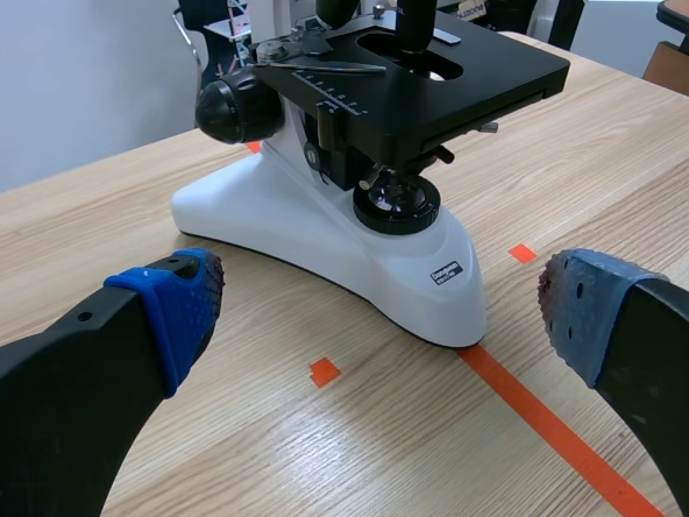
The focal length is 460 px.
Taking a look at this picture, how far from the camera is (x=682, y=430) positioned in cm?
7.9

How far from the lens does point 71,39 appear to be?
119.9 cm

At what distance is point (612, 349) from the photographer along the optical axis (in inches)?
3.74

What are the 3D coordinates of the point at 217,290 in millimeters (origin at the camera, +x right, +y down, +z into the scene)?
(-33, 8, 119)

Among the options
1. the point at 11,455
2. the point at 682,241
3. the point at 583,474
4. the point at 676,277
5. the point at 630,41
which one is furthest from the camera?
the point at 630,41

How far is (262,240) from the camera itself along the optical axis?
1.270ft

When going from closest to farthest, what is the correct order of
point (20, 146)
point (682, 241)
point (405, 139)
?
point (405, 139), point (682, 241), point (20, 146)

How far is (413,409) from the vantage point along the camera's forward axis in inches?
12.20

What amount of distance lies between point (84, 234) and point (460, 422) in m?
0.39

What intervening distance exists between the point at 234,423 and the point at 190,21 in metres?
1.26

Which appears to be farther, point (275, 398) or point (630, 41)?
point (630, 41)

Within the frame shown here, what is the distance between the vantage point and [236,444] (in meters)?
0.29

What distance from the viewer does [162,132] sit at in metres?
1.45

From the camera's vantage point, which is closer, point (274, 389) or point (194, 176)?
point (274, 389)

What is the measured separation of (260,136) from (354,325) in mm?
166

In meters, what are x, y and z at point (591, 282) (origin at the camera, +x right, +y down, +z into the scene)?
(0.054, 0.005, 0.099)

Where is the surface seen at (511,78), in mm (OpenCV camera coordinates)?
(90, -97, 248)

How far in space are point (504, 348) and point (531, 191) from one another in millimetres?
209

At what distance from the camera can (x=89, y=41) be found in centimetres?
122.2

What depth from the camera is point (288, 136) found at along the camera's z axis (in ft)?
1.21

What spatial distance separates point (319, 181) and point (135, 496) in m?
0.25

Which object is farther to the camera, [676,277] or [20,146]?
[20,146]

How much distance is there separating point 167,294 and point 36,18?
140.1cm
